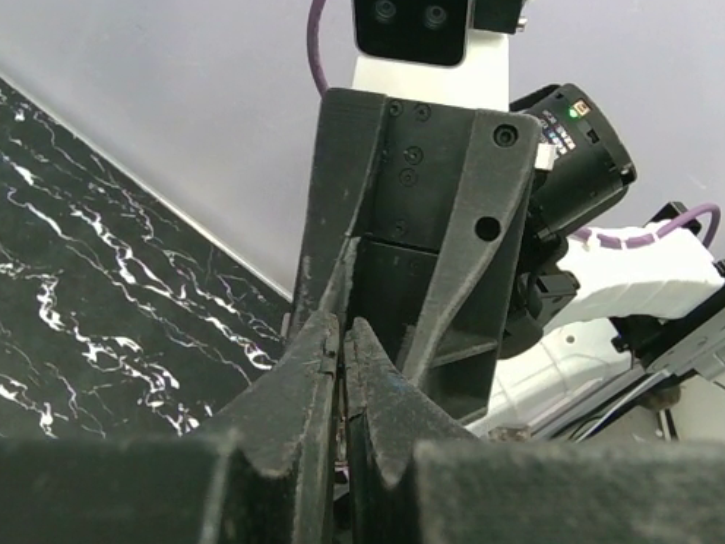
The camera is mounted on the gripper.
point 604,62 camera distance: 65.3 cm
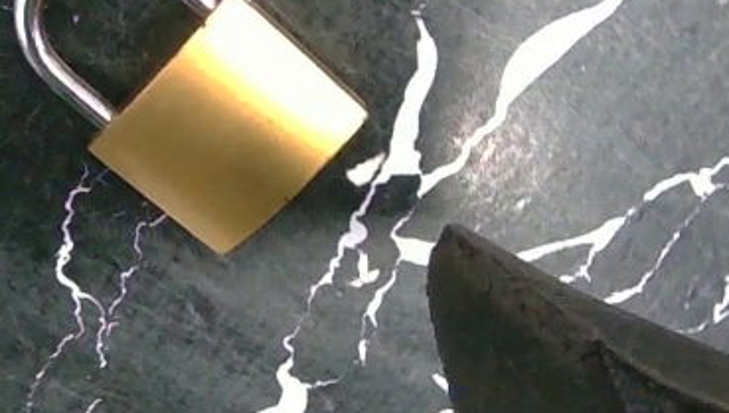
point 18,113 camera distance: 14.4 cm
